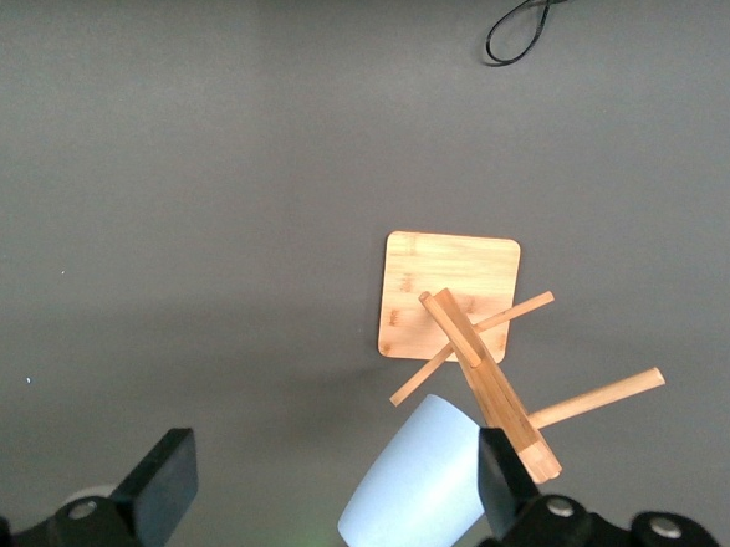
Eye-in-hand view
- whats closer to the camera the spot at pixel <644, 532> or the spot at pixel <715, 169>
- the spot at pixel <644, 532>
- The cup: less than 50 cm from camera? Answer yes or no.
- yes
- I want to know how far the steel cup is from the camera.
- steel cup not visible
